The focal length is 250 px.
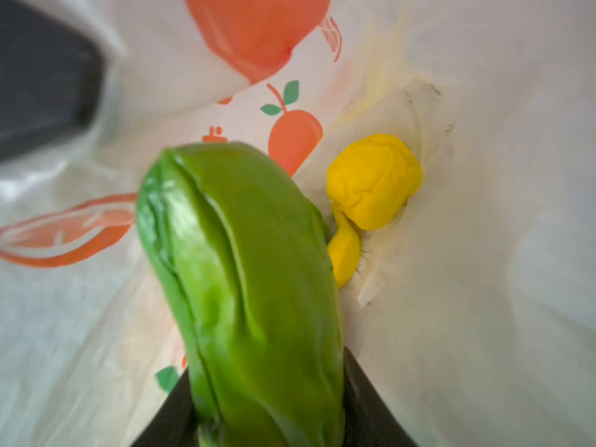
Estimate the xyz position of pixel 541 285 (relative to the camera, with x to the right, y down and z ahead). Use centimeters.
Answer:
(16.6, 3.9, 19.0)

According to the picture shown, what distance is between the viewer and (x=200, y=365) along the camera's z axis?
0.060m

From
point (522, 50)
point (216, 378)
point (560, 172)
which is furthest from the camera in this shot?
point (522, 50)

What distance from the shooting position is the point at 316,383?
6.7cm

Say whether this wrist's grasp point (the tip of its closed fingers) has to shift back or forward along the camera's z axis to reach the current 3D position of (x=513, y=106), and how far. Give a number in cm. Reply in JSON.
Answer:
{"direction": "forward", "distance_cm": 11.8}

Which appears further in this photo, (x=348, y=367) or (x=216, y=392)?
(x=348, y=367)

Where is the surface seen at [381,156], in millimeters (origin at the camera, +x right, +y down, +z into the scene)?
(62, -48, 195)

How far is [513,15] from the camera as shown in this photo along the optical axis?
223mm

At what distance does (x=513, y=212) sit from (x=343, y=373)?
198 millimetres

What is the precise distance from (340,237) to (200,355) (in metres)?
0.173

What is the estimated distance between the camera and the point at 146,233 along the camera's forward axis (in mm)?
61

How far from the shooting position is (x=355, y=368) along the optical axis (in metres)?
0.082

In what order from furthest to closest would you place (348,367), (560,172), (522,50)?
1. (522,50)
2. (560,172)
3. (348,367)

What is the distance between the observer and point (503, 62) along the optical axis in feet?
0.724

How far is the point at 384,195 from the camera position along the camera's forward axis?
20.0 centimetres

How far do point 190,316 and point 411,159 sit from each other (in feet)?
0.634

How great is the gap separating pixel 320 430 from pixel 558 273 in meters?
0.209

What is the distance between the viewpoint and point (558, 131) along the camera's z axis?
0.654 feet

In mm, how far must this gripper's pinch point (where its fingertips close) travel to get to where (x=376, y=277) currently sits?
164

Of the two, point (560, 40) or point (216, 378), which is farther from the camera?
point (560, 40)

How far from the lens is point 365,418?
0.065 m

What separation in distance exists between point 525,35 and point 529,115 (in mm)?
66

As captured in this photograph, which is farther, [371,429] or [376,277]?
[376,277]

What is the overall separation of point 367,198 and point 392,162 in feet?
0.099

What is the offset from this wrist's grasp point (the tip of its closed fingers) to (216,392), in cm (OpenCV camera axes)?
(-1.0, -1.0, -3.6)

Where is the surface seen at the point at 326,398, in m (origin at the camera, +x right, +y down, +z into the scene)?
(0.007, 0.043, 0.069)
